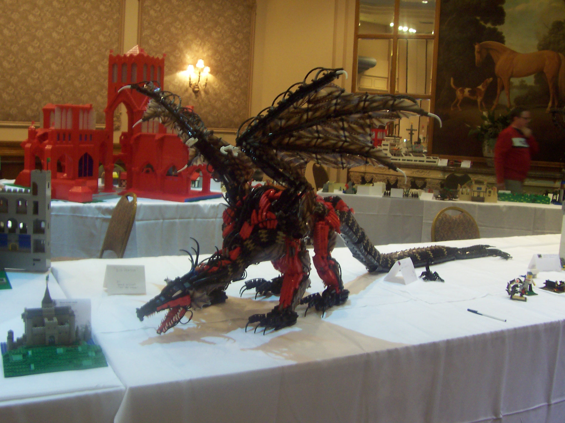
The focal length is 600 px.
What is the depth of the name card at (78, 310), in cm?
173.6
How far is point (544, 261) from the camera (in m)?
2.913
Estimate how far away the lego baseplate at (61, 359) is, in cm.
154.4
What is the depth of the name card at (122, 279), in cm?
224.3
